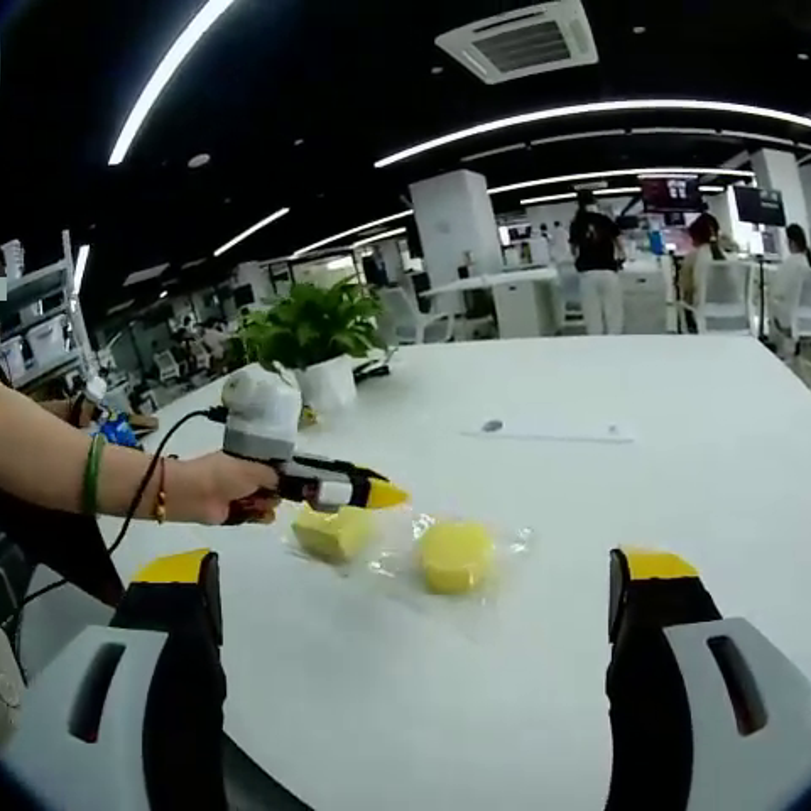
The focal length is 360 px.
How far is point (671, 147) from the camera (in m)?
3.602
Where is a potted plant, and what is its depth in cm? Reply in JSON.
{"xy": [320, 328], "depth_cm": 79.4}
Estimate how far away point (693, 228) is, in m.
1.726
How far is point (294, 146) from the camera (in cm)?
289.9
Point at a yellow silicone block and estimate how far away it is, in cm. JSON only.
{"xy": [455, 548], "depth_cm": 33.2}
